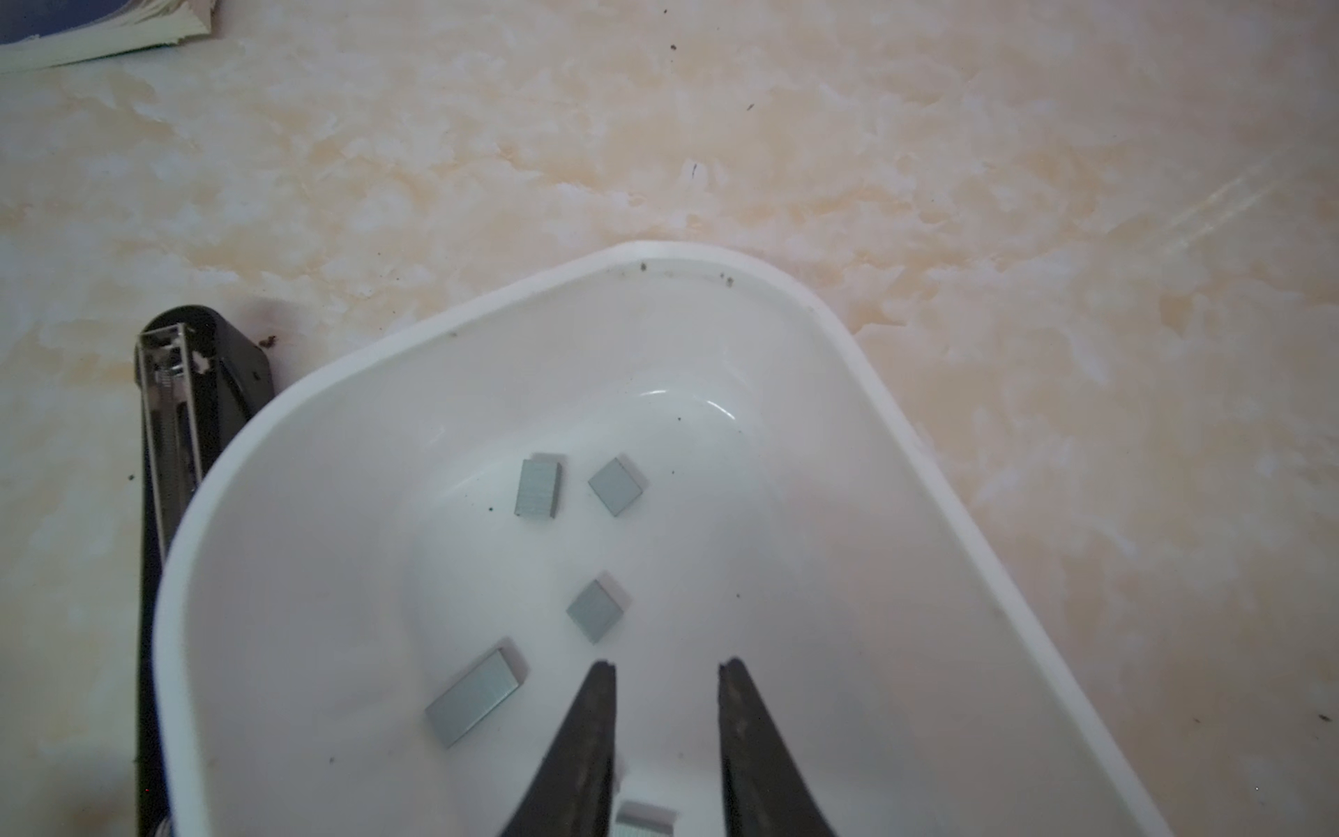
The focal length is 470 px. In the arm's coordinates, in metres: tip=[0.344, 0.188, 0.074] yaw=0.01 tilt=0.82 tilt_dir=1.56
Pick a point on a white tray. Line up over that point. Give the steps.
White tray: at (653, 250)
Where the gripper would land: (656, 656)
Offset right in the picture ≈ -0.002 m
Offset up in the picture ≈ 0.099 m
Picture right, in the arm's axes = (cos(yaw), sin(yaw)) = (cos(0.01), sin(0.01)) = (1.000, 0.010)
Picture up, in the arm's axes = (-sin(yaw), cos(yaw)) = (-0.010, 1.000)
Move = offset right * picture right + offset up * picture up = -0.002 * (1.000, 0.010) + 0.099 * (-0.010, 1.000) = (-0.003, 0.099) m
Target = tip + move = (0.344, 0.188) + (-0.003, 0.099) = (0.341, 0.287) m
Distance to move = sqrt((-0.003)^2 + 0.099^2) = 0.099 m
Lined up before moving (within 0.02 m)? 0.099 >= 0.02, so no
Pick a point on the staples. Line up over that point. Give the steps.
Staples: at (539, 485)
Where the gripper would land: (656, 656)
Offset right in the picture ≈ -0.041 m
Offset up in the picture ≈ 0.051 m
Picture right, in the arm's axes = (cos(yaw), sin(yaw)) = (cos(0.01), sin(0.01)) = (1.000, 0.010)
Picture up, in the arm's axes = (-sin(yaw), cos(yaw)) = (-0.010, 1.000)
Move = offset right * picture right + offset up * picture up = -0.041 * (1.000, 0.010) + 0.051 * (-0.010, 1.000) = (-0.042, 0.051) m
Target = tip + move = (0.344, 0.188) + (-0.042, 0.051) = (0.302, 0.239) m
Distance to move = sqrt((-0.042)^2 + 0.051^2) = 0.066 m
Lined up before moving (within 0.02 m)? 0.066 >= 0.02, so no
